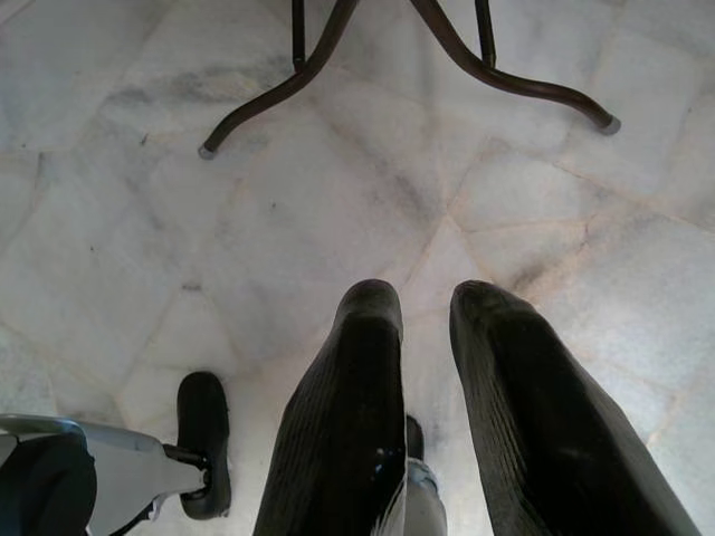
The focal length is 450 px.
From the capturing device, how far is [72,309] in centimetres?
73.1

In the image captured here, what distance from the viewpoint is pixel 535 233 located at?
660 millimetres

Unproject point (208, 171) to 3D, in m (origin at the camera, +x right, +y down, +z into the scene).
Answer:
(-0.247, -0.152, 0.753)

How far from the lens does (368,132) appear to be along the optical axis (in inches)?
28.68

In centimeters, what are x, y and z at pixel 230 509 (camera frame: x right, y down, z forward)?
(-17.6, 35.1, 63.0)

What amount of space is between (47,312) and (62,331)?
0.044 m

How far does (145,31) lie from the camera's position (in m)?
0.866

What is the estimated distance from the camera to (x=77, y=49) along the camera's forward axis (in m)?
0.881

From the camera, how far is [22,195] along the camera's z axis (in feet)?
2.625

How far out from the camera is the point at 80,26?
89.5cm

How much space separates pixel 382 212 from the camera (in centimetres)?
69.7

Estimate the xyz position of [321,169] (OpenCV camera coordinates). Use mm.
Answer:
(-55, -149, 725)

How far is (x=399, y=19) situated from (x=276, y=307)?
0.531 m

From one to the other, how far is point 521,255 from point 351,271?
0.252 metres

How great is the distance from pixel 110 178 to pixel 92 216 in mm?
73

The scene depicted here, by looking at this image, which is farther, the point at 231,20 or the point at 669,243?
the point at 231,20

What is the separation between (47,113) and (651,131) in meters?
1.051

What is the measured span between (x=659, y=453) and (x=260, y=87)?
81.0 centimetres

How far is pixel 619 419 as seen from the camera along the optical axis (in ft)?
0.201

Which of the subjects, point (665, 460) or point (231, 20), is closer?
point (665, 460)
